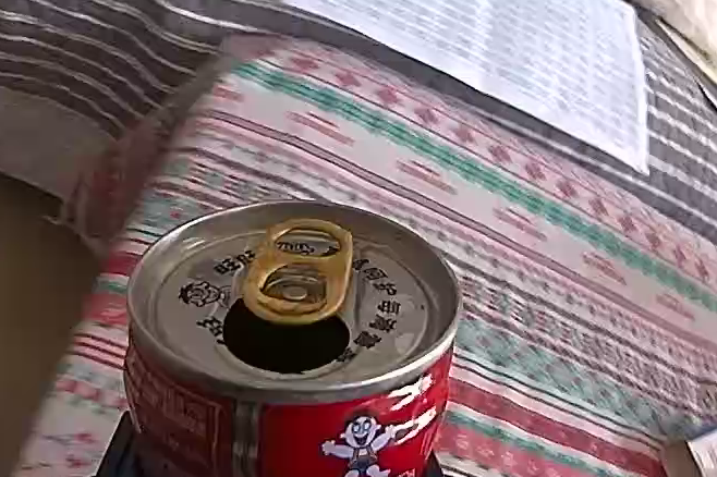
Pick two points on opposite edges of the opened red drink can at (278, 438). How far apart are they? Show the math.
Real span ≈ 4.6 cm
Endpoints: (128, 417), (427, 460)
Apparent span = √((427 - 128)² + (460 - 417)²) = 302 px
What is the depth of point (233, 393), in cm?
8.5
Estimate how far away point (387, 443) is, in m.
0.091
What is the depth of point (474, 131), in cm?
43.3
